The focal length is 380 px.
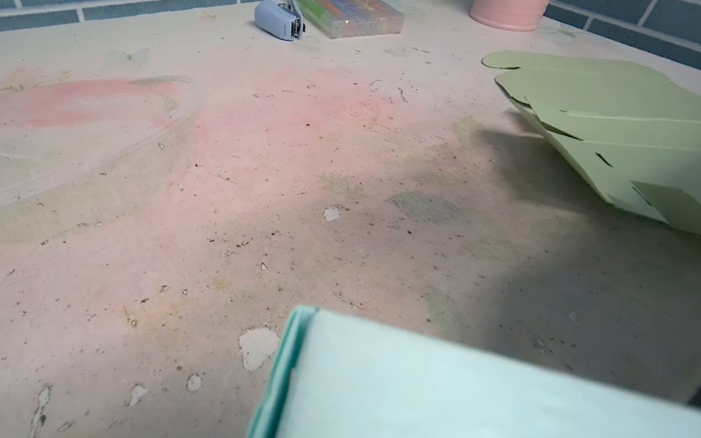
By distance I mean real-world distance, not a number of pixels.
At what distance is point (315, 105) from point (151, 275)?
218mm

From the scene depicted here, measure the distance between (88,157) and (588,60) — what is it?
54.3 cm

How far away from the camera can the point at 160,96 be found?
0.32 meters

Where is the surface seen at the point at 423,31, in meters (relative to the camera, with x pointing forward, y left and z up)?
(0.545, -0.085, 0.221)

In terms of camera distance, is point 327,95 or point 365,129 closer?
point 365,129

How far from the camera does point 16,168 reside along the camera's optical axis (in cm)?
22.3

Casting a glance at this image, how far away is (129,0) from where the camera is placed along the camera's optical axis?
1.574 feet

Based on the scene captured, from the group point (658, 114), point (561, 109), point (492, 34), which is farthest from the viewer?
point (492, 34)

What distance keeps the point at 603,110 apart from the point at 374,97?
211 millimetres

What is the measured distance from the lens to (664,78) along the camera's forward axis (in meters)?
0.51

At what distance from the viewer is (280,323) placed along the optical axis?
0.579ft

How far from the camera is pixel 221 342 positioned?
16.2cm

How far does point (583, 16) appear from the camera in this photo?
2.287 feet

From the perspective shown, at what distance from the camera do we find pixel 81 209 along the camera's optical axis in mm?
207

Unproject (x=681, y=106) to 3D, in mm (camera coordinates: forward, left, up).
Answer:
(450, -309, 96)

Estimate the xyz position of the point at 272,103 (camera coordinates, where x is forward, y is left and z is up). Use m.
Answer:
(0.340, 0.072, 0.093)

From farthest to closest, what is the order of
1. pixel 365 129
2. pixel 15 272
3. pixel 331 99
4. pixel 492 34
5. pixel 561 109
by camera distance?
pixel 492 34, pixel 561 109, pixel 331 99, pixel 365 129, pixel 15 272

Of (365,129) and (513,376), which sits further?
(365,129)

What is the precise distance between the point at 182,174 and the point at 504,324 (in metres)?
0.21

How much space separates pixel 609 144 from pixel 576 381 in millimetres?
356

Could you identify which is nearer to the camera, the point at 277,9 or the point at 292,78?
the point at 292,78

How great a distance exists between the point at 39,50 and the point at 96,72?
84mm

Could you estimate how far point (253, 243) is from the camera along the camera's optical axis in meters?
0.21
